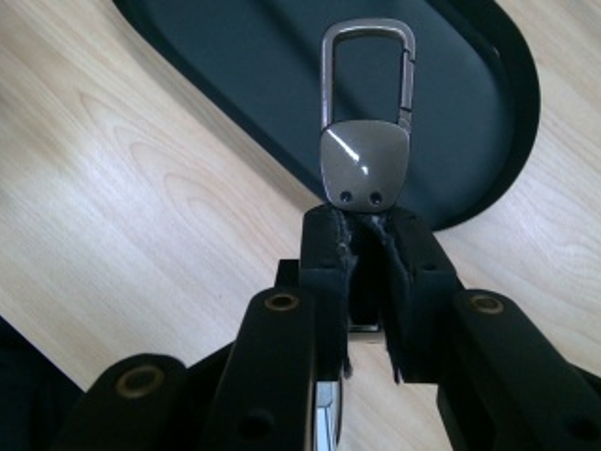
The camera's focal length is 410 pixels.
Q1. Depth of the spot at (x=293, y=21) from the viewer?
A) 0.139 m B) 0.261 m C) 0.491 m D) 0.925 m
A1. B

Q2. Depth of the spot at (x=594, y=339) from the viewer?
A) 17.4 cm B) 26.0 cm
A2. B

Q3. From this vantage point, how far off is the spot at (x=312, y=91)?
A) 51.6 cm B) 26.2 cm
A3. B

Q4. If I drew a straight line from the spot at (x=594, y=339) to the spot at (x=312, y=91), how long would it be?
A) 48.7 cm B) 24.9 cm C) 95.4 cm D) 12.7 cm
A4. B

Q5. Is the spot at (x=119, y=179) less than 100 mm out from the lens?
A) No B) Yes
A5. A

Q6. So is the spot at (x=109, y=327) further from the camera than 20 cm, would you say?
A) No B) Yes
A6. B

